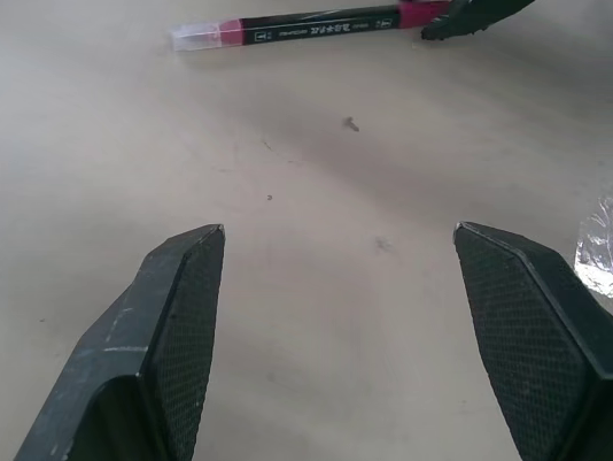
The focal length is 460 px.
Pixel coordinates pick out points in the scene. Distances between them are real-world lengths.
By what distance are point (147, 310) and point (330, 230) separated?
0.105 metres

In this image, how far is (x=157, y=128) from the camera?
0.598 feet

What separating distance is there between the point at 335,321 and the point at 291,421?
33mm

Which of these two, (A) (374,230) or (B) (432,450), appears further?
(A) (374,230)

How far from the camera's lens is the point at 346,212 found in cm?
16.9

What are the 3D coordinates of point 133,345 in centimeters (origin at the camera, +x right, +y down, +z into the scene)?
(-2.3, 1.5, 6.0)

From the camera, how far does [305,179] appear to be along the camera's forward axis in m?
0.176

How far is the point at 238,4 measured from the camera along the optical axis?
0.740 ft

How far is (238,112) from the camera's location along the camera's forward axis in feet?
0.625

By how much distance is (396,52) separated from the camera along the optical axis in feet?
0.712

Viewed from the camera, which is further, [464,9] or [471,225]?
[464,9]

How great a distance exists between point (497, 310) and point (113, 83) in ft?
0.585

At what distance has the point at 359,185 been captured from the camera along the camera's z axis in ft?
0.578

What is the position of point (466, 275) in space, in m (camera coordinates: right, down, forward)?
(0.035, 0.010, 0.099)

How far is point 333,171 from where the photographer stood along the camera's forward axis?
17.9 cm

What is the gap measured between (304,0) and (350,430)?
0.203 meters

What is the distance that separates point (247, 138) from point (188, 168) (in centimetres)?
2.7

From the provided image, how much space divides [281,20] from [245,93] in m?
0.045

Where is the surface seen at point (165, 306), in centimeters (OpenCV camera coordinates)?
(-2.0, 1.1, 6.6)

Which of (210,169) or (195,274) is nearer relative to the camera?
(195,274)

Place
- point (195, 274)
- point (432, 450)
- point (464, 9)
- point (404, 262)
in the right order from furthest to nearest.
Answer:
point (464, 9)
point (404, 262)
point (432, 450)
point (195, 274)

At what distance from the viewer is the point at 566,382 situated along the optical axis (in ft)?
0.205

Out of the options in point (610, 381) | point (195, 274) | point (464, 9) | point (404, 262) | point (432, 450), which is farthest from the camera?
point (464, 9)
